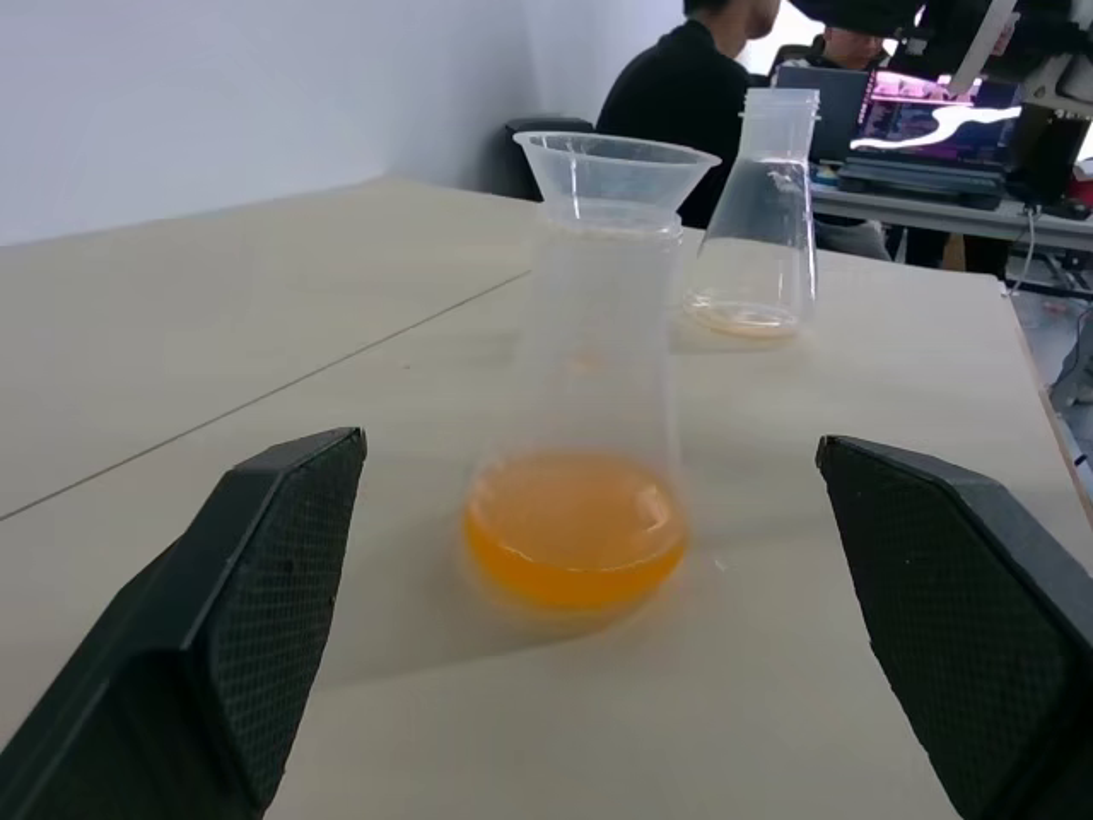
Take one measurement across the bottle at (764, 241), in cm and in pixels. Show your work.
True size ~ 15.6 cm
Opposite edges: (741, 334), (802, 89)
Size in pixels = sqrt((802 - 741)**2 + (334 - 89)**2) = 252 px
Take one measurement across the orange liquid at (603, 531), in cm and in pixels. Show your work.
True size ~ 7.9 cm
Opposite edges: (465, 531), (685, 531)
Size in pixels = 685 - 465 = 220 px
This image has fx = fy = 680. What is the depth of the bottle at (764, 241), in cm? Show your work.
Distance = focal length * true size / size in pixels = 680 * 15.6 / 252 = 42.1 cm
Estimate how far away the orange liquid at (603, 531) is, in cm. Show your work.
Distance = focal length * true size / size in pixels = 680 * 7.9 / 220 = 24.4 cm
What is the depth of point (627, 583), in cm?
22.6
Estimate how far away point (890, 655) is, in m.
0.081
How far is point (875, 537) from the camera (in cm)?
8.7
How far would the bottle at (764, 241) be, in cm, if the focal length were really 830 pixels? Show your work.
Distance = focal length * true size / size in pixels = 830 * 15.6 / 252 = 51.4 cm
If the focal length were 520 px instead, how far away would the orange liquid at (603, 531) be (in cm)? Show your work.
Distance = focal length * true size / size in pixels = 520 * 7.9 / 220 = 18.7 cm
